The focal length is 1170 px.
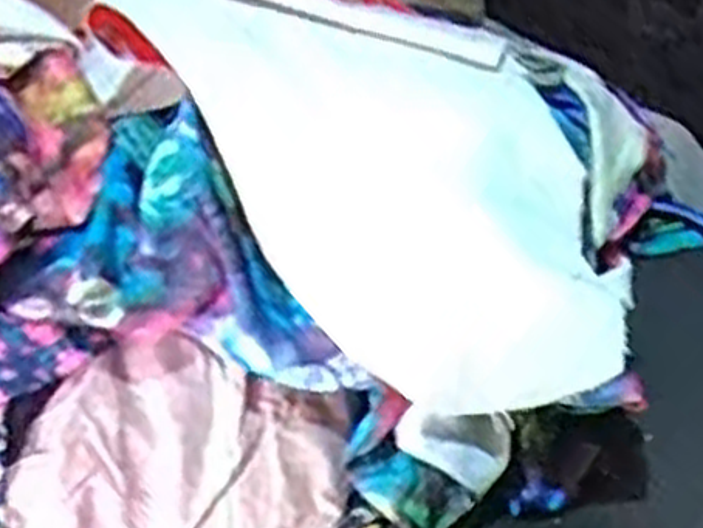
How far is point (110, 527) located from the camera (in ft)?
1.72

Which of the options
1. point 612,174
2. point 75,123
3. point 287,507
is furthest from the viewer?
point 612,174

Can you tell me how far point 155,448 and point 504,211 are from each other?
20.2 centimetres

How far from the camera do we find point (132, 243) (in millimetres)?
541

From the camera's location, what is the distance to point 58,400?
0.54 metres

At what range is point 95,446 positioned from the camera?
1.745 feet

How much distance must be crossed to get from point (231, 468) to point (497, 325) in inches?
5.48

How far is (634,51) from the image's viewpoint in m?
0.97

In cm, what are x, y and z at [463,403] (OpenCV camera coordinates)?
(5.0, 6.2, 51.9)

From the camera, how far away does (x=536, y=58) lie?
26.71 inches

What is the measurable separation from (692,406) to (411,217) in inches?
7.14

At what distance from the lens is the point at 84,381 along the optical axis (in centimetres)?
54.1

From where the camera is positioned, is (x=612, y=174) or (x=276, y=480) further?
(x=612, y=174)

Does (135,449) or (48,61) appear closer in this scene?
(135,449)

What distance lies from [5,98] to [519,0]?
653mm

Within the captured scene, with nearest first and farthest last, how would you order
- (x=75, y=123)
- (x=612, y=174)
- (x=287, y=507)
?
1. (x=287, y=507)
2. (x=75, y=123)
3. (x=612, y=174)

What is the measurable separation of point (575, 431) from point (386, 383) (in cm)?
12.0

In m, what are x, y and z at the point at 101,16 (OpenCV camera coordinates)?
(-0.124, -0.123, 0.597)

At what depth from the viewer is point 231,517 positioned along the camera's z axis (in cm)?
52.3

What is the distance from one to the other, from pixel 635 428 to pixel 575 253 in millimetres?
104

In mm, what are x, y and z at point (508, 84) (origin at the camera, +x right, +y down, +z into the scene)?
(83, -94, 617)

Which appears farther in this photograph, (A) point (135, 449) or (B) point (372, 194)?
(B) point (372, 194)

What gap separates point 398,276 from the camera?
0.57 metres
